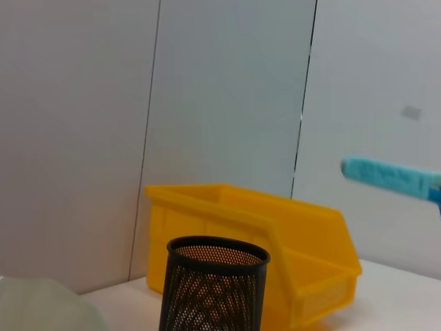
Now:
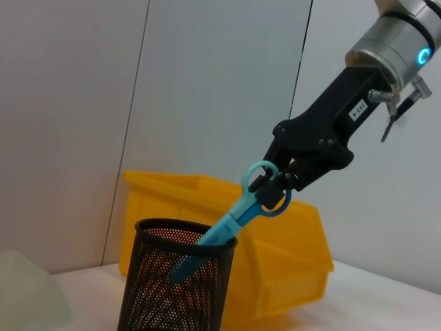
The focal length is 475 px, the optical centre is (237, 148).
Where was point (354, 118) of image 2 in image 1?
moved
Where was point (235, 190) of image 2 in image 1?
[258, 198]
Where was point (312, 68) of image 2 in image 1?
[322, 65]
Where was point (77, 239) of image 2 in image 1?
[104, 257]
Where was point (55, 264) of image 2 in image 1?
[85, 283]
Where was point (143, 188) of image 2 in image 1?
[166, 202]
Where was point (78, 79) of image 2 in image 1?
[95, 98]
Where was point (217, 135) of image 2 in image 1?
[233, 141]
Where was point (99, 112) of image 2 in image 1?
[118, 129]
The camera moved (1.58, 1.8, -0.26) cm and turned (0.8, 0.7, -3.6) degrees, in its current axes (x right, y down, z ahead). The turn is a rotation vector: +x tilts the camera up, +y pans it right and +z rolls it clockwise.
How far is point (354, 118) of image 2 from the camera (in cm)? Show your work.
In image 1: it moved, so can't triangulate
Estimated depth ≈ 36.4 cm
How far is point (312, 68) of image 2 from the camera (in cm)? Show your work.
In image 1: (322, 65)
Lens distortion: small
With the camera's turn undone = (322, 65) rotated by (-0.8, -0.7, 3.6) degrees = (321, 77)
Disparity in x = 321 − 312 = 9 px, too small to triangulate
Estimated depth ≈ 89.6 cm
